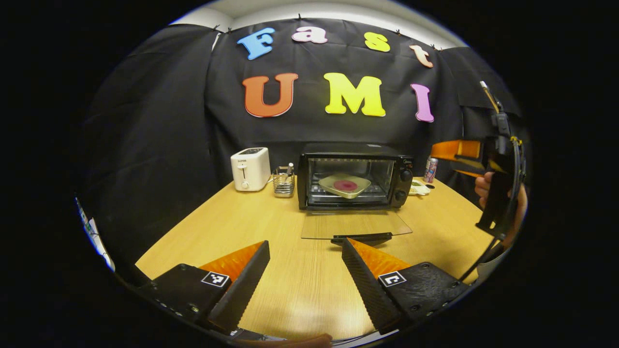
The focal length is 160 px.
Is it the table at <290, 285> or the spot at <390, 250> that's closer to the camera? Format: JSON Answer: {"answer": "table at <290, 285>"}
Is it the door handle at <361, 238> or the electric oven at <355, 176> that's closer to the camera? Format: JSON Answer: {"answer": "door handle"}
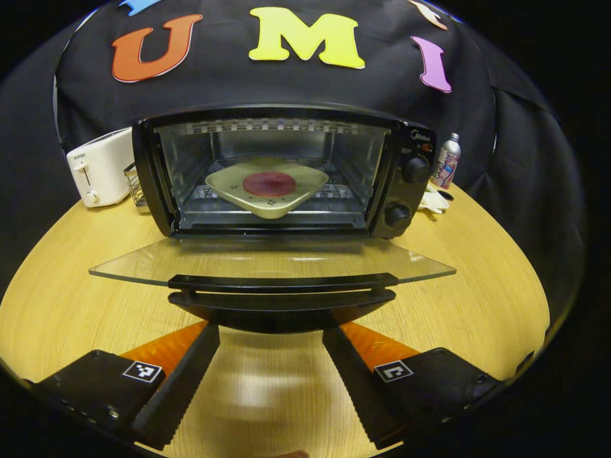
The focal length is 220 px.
Is it the white toaster at <101, 166> or the black handle at <280, 301> that's closer to the camera? Format: JSON Answer: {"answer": "black handle"}
Is it the small can at <447, 160> or the spot at <183, 156> that's closer to the camera? Format: JSON Answer: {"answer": "spot at <183, 156>"}
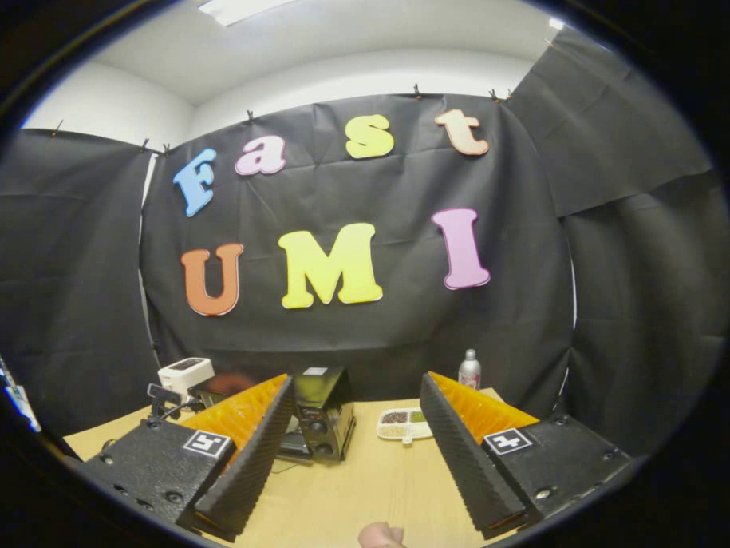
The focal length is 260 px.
Is it the spot at <451, 272> or the can at <469, 370> that's closer to the camera? Format: JSON Answer: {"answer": "can at <469, 370>"}
Is it the oven at <323, 414> or the spot at <404, 101> that's closer to the camera? Format: JSON Answer: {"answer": "oven at <323, 414>"}
